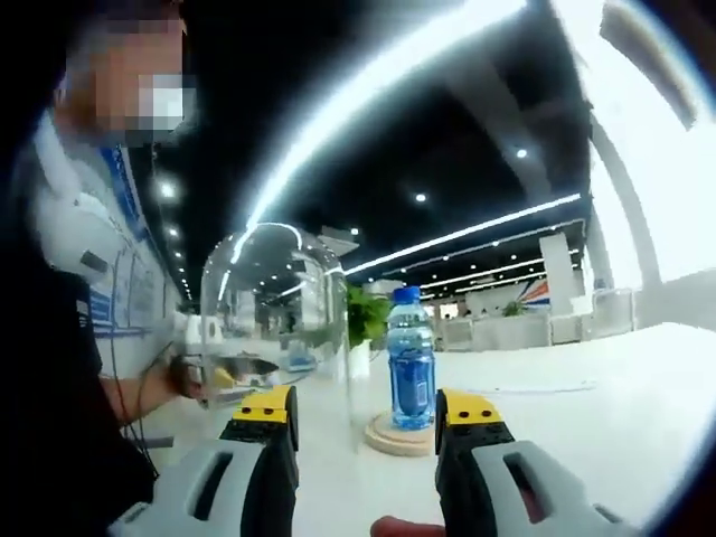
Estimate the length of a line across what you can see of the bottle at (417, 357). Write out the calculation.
Actual span ≈ 6.1 cm
Edge pixels: (389, 359), (433, 357)
Span in pixels = √((433 - 389)² + (359 - 357)²) = 44 px
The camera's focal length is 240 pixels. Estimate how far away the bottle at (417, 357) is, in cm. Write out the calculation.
Depth = focal length × actual span / span in pixels = 240 × 6.1 / 44 = 33.3 cm
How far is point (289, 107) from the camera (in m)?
1.806
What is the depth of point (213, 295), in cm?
17.1
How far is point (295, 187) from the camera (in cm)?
307.5
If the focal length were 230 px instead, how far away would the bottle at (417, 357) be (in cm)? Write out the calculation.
Depth = focal length × actual span / span in pixels = 230 × 6.1 / 44 = 31.9 cm
